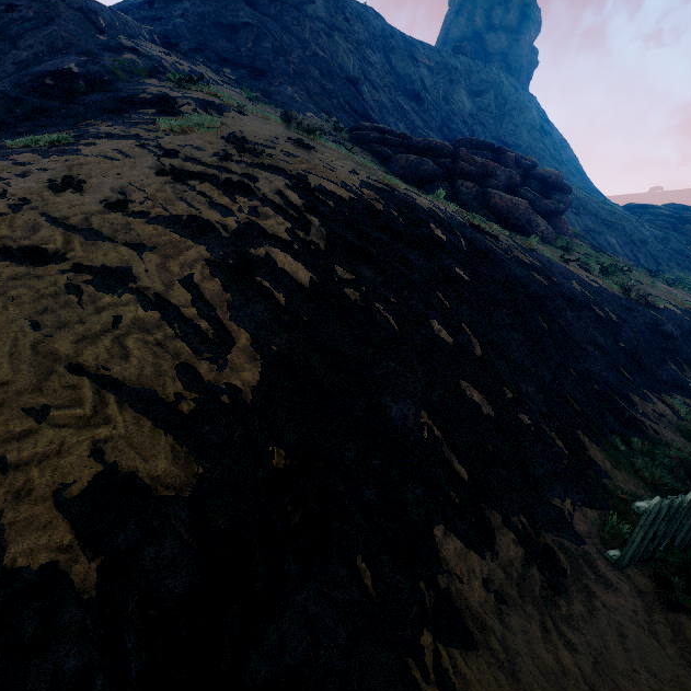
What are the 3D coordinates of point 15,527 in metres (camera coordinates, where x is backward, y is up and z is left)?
(-1.61, -0.83, 1.51)

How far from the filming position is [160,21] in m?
23.7

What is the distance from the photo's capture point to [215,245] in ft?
14.2

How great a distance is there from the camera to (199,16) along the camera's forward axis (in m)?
23.3

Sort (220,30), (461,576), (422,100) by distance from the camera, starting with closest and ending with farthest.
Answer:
(461,576)
(220,30)
(422,100)

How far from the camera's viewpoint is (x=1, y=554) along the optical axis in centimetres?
151

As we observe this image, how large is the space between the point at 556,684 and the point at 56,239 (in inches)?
234

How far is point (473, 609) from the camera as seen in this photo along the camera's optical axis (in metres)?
3.04

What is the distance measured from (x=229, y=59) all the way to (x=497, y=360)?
2532 centimetres

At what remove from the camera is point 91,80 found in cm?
1135

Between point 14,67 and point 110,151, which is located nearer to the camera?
point 110,151

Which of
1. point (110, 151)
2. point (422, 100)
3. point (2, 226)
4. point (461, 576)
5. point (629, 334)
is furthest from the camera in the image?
point (422, 100)

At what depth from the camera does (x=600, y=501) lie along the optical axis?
5.05 meters

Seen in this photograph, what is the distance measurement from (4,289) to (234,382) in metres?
1.89

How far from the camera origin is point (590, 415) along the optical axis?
6.94 metres

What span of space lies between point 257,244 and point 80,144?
4610 millimetres

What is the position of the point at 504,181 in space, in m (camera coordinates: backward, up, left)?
(-17.03, 8.00, -7.71)

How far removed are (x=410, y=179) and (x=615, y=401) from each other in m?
11.7

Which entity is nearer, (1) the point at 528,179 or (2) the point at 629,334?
(2) the point at 629,334

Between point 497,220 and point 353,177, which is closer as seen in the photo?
point 353,177

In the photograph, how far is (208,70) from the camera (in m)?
19.0

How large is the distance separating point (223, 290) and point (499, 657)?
13.7 feet

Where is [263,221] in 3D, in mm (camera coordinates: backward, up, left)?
(-5249, 1856, 1233)
